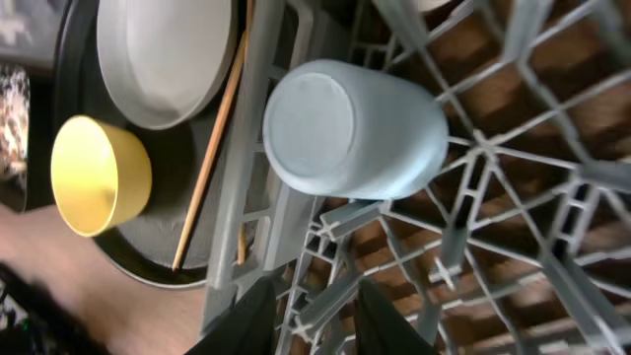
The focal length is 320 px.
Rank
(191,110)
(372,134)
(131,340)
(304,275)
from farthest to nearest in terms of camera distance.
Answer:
(131,340) → (191,110) → (304,275) → (372,134)

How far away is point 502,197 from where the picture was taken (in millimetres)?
184

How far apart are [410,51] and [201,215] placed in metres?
0.230

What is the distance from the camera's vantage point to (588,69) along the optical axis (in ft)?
0.535

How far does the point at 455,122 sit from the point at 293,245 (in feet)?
0.437

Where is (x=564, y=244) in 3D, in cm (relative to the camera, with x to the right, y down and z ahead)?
(13.4, 3.6, 16.8)

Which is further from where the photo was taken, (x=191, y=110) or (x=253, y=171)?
(x=191, y=110)

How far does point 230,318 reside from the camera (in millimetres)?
68

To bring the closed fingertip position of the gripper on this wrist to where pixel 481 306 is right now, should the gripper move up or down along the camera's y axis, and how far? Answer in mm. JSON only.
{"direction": "down", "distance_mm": 46}

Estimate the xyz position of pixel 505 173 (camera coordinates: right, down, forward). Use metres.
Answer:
(0.110, -0.002, 0.181)

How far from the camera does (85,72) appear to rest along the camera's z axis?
38.7 cm

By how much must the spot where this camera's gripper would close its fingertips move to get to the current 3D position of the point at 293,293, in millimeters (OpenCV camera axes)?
(-15, 57, 156)

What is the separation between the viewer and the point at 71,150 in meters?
0.347

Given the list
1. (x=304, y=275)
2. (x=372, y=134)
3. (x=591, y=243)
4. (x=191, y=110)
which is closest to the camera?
(x=372, y=134)

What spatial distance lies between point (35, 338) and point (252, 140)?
50.0cm

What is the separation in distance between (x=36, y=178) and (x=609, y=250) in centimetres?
55.6

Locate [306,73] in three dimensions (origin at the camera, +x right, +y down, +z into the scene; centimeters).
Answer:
(-0.3, -4.3, 13.3)

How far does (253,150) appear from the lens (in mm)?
167

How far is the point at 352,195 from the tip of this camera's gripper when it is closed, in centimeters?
6.4

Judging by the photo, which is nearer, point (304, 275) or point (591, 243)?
point (591, 243)

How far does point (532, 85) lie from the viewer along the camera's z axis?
17.2 cm

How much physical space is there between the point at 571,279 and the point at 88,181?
1.429ft

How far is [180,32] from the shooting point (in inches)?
11.94

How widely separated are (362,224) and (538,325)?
116 mm

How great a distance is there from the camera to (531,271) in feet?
0.594

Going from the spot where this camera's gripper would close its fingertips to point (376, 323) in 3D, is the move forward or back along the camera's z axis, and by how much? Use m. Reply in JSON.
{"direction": "back", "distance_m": 0.024}

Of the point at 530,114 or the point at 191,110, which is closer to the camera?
the point at 530,114
